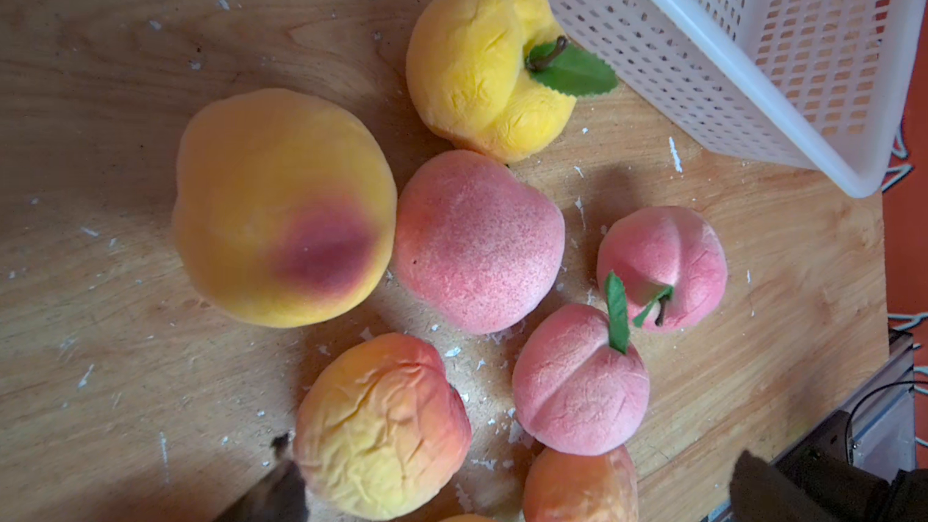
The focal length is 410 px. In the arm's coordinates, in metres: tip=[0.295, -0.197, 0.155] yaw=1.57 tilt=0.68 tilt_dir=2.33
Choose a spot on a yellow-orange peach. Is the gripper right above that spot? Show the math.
Yellow-orange peach: pixel (382, 432)
Going straight down, the gripper lands at: (405, 382)
Offset right in the image ≈ -0.011 m
Offset up in the image ≈ -0.015 m
Image right, in the arm's axes = (cos(yaw), sin(yaw)) = (cos(1.57), sin(1.57)) = (0.001, 1.000)
Image up, in the arm's axes = (-sin(yaw), cos(yaw)) = (-1.000, 0.001)
Move = offset right · image right + offset up · image up = -0.011 · (0.001, 1.000) + (-0.015) · (-1.000, 0.001) = (0.015, -0.011) m
Goal = tip + move = (0.295, -0.197) + (0.015, -0.011) = (0.310, -0.208) m
Length of the move = √(0.015² + (-0.011)²) = 0.019 m
Lined up (within 0.02 m)? 0.019 < 0.02, so yes
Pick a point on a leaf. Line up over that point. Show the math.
Leaf: pixel (614, 287)
Going straight down, the gripper lands at: (405, 382)
Offset right in the image ≈ 0.104 m
Offset up in the image ≈ 0.030 m
Image right, in the arm's axes = (cos(yaw), sin(yaw)) = (cos(1.57), sin(1.57)) = (0.001, 1.000)
Image up, in the arm's axes = (-sin(yaw), cos(yaw)) = (-1.000, 0.001)
Move = offset right · image right + offset up · image up = 0.104 · (0.001, 1.000) + 0.030 · (-1.000, 0.001) = (-0.030, 0.104) m
Goal = tip + move = (0.295, -0.197) + (-0.030, 0.104) = (0.265, -0.093) m
Length of the move = √((-0.030)² + 0.104²) = 0.108 m
Lined up to begin with (within 0.02 m)? 0.108 ≥ 0.02, so no
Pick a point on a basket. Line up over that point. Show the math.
Basket: pixel (760, 38)
Going straight down, the gripper lands at: (405, 382)
Offset right in the image ≈ 0.309 m
Offset up in the image ≈ 0.208 m
Image right, in the arm's axes = (cos(yaw), sin(yaw)) = (cos(1.57), sin(1.57)) = (0.001, 1.000)
Image up, in the arm's axes = (-sin(yaw), cos(yaw)) = (-1.000, 0.001)
Move = offset right · image right + offset up · image up = 0.309 · (0.001, 1.000) + 0.208 · (-1.000, 0.001) = (-0.208, 0.309) m
Goal = tip + move = (0.295, -0.197) + (-0.208, 0.309) = (0.087, 0.112) m
Length of the move = √((-0.208)² + 0.309²) = 0.372 m
Lined up to begin with (within 0.02 m)? 0.372 ≥ 0.02, so no
